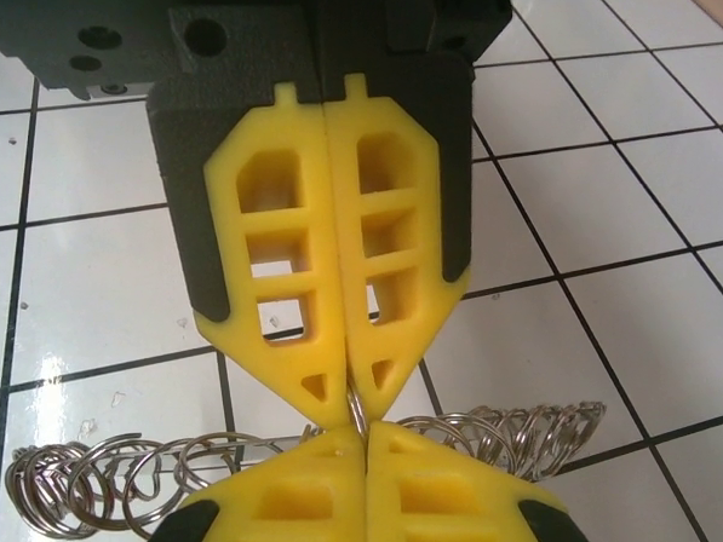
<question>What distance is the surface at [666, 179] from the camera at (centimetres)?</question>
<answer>I'd say 34.4 centimetres.</answer>
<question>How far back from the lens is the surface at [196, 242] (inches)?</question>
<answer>The camera is 3.1 inches from the surface at [196, 242].</answer>
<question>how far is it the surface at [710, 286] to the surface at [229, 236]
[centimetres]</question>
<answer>Close to 32.4 centimetres.</answer>
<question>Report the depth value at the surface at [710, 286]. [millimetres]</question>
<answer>297 millimetres.</answer>
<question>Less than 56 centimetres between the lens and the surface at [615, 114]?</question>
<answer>yes</answer>
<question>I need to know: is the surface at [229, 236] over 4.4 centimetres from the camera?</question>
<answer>yes</answer>
